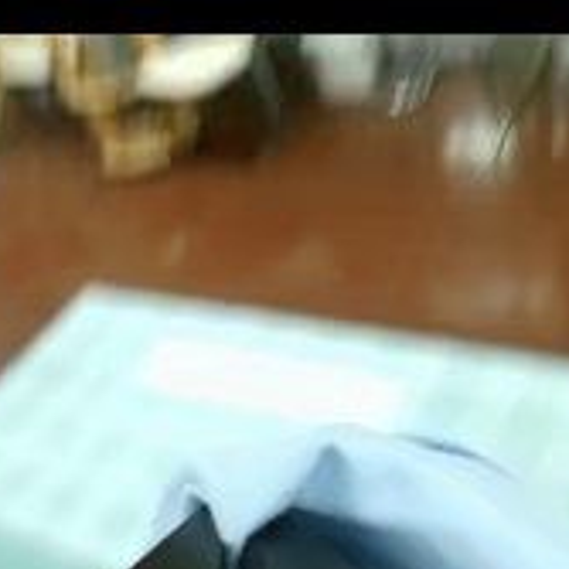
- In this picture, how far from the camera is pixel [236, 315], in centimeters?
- 92.1 centimeters
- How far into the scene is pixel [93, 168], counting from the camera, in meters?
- 1.350 meters
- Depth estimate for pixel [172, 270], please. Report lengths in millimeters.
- 1036 millimeters
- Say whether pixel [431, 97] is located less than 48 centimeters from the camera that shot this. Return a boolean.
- false
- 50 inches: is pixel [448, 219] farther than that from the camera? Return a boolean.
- false
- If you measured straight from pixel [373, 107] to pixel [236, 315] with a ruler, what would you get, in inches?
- 18.4 inches
